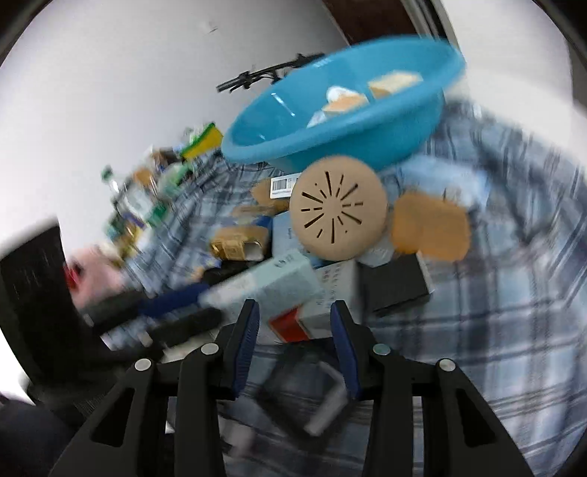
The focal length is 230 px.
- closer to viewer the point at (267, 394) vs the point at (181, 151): The point at (267, 394).
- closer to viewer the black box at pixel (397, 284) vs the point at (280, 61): The black box at pixel (397, 284).
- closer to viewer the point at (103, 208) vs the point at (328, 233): The point at (328, 233).
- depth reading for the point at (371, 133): 16.4 centimeters.
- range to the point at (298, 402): 14.3 centimeters.
